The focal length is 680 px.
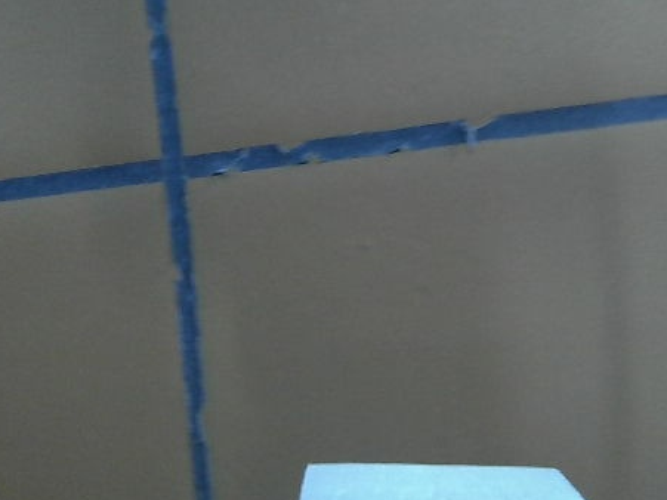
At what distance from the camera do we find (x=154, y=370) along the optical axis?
0.300 meters

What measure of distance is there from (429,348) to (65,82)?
0.196 m

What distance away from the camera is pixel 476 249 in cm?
26.9

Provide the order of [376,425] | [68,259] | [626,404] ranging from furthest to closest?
[68,259] → [376,425] → [626,404]

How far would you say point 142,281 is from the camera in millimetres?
301

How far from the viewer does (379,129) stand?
0.909 feet

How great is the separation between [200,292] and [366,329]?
72 millimetres

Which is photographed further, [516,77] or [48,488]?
[48,488]

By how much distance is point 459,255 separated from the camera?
0.270 meters

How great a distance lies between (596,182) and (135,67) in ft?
0.656

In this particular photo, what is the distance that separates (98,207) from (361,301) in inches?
4.82

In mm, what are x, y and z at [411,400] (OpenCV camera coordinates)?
(32, 60, 275)

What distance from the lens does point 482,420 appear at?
0.269 m

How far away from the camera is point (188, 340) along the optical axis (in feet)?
0.972

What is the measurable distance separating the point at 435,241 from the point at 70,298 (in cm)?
16.1

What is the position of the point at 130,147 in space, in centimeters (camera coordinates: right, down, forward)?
(-8.7, -4.5, 30.2)

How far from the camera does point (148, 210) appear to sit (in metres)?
0.300

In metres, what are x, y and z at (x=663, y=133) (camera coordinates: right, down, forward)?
(0.126, -0.044, 0.252)

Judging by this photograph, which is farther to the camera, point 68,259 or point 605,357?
point 68,259

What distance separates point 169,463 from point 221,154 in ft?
0.434

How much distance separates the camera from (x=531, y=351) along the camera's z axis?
264mm

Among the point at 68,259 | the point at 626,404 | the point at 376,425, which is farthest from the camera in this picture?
the point at 68,259
